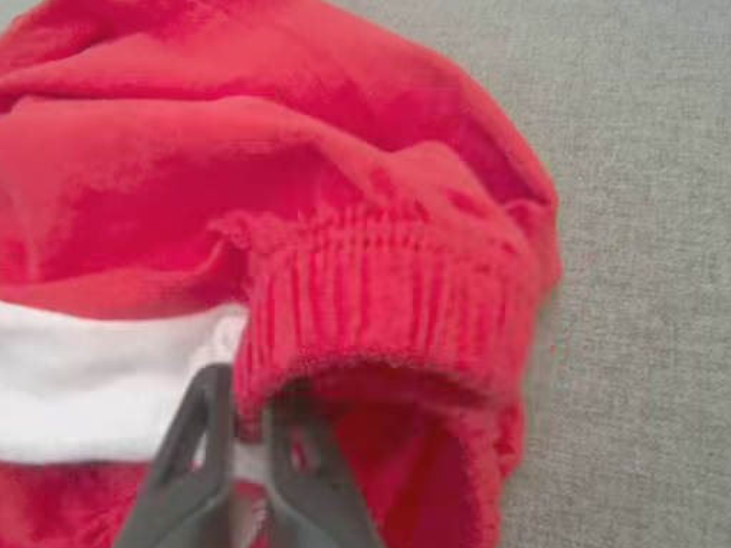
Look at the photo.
1. Now determine: pixel (154, 39) or pixel (518, 151), which is farther from the camera?
[1] pixel (518, 151) [2] pixel (154, 39)
2
2. Now determine: pixel (446, 0) or pixel (266, 196), which is farther from the camera?
[1] pixel (446, 0) [2] pixel (266, 196)
1
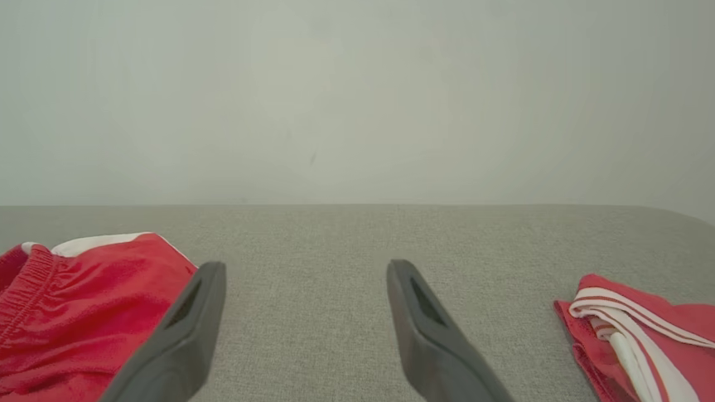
3. Now determine: the garment near (38, 338) or pixel (523, 31), which is farther from the camera?
[1] the garment near (38, 338) [2] pixel (523, 31)
2
4. Now determine: pixel (633, 299) or pixel (268, 275), which is farther from the camera?
[1] pixel (633, 299) [2] pixel (268, 275)
2
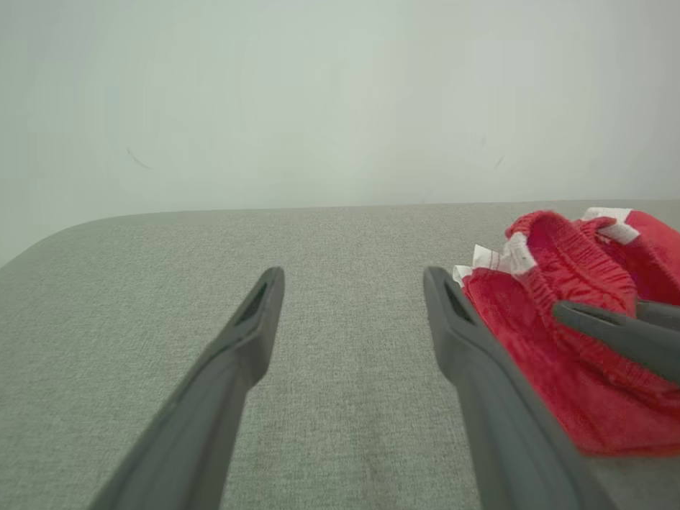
5. Now determine: the shorts near (573, 383) or pixel (481, 337), which is farther from the camera?
[1] the shorts near (573, 383) [2] pixel (481, 337)
1
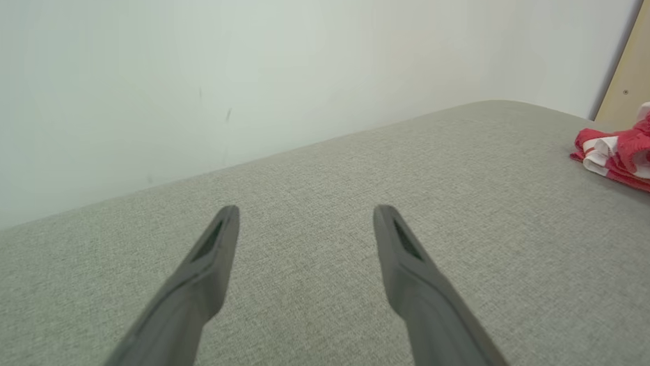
6. Now determine: pixel (496, 255) or pixel (13, 144), which is farther from the camera?
[1] pixel (13, 144) [2] pixel (496, 255)
1
